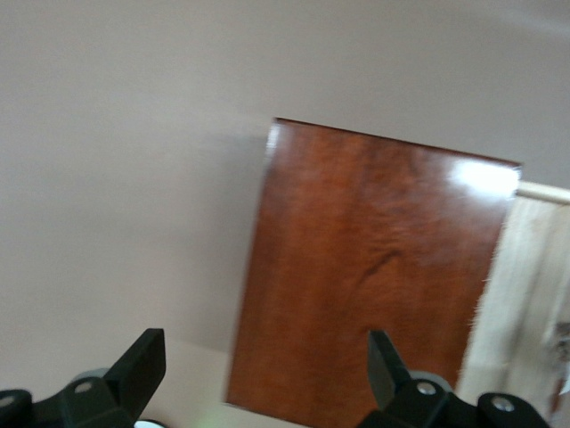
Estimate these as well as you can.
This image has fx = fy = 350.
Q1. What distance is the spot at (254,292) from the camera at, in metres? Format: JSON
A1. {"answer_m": 0.396}

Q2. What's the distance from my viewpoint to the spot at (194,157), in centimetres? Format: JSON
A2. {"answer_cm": 60.4}

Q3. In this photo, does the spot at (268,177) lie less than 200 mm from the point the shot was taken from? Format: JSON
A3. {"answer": false}

